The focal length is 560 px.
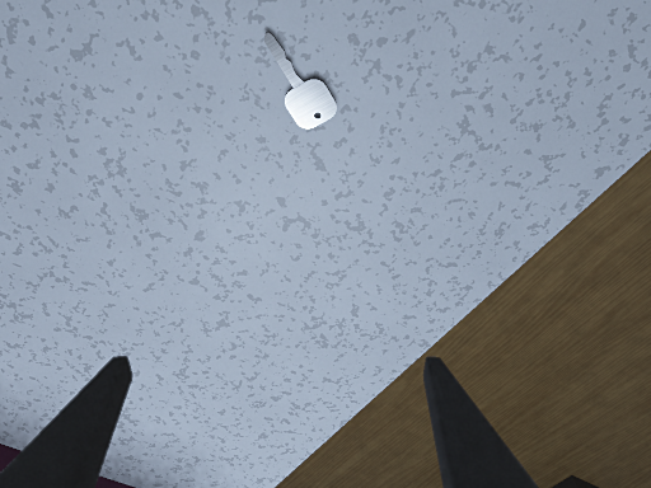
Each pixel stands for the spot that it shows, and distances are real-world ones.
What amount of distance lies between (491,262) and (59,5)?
0.30m

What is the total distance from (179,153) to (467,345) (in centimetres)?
156.8

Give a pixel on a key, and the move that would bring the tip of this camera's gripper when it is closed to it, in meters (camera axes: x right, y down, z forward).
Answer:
[303, 92], offset (-0.001, -0.111, 0.184)

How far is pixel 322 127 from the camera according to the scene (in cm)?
32.7

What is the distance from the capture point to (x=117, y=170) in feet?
1.12

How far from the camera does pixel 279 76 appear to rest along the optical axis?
1.014 ft

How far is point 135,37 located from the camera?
29.6cm

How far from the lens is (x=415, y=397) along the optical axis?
6.274 ft

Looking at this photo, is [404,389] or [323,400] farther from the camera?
[404,389]

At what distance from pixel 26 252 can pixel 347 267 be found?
0.712ft

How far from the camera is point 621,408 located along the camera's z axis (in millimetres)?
1953

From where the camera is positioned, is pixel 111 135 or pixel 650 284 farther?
pixel 650 284

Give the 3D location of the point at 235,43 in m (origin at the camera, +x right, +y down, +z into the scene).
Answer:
(-0.047, -0.106, 0.299)

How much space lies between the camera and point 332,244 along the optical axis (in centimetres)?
37.6

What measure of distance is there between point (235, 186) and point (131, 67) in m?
0.09

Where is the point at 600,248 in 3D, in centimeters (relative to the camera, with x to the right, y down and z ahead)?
(75.4, 1.2, 154.5)

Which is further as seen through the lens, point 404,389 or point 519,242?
point 404,389

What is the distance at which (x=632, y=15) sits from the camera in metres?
0.29
